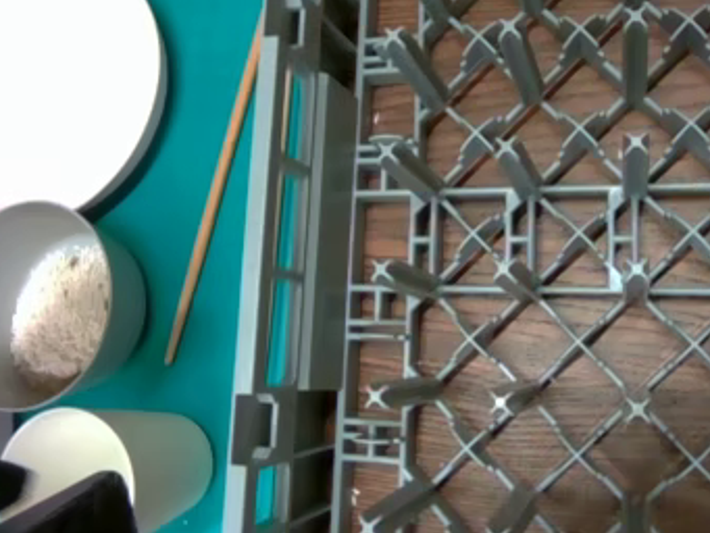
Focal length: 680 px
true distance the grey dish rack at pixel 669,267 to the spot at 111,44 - 15.0 in
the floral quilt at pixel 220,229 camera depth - not in the image
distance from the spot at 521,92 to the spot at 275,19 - 4.9 in
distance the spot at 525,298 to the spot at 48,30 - 15.0 in
